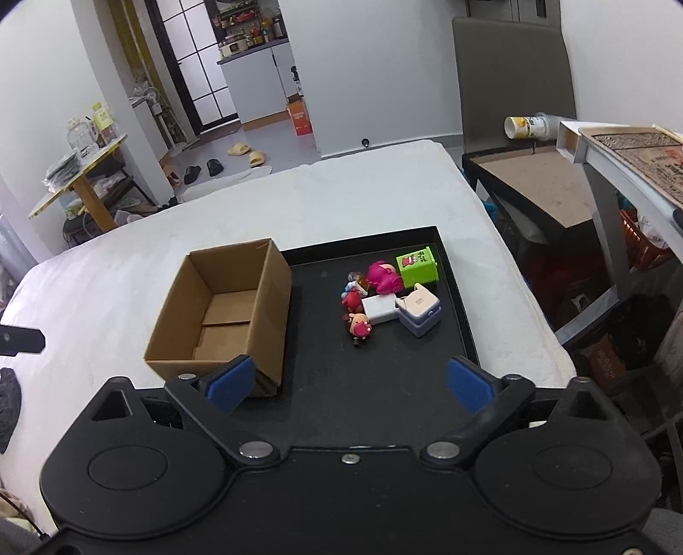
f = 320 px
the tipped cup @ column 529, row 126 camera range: 657 millimeters.
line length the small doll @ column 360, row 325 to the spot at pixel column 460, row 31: 776 millimeters.
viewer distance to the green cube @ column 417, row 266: 405 millimeters.
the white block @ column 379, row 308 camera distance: 404 millimeters.
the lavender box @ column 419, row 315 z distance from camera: 360 millimeters.
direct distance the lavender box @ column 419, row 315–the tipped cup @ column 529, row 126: 662 millimeters.
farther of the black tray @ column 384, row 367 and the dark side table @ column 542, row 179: The dark side table.
